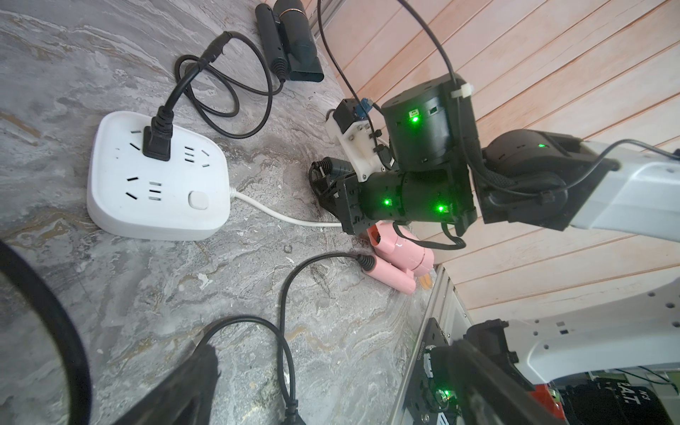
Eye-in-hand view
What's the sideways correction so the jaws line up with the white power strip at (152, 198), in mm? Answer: 140 left
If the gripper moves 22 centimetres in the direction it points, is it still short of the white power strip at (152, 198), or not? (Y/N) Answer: N
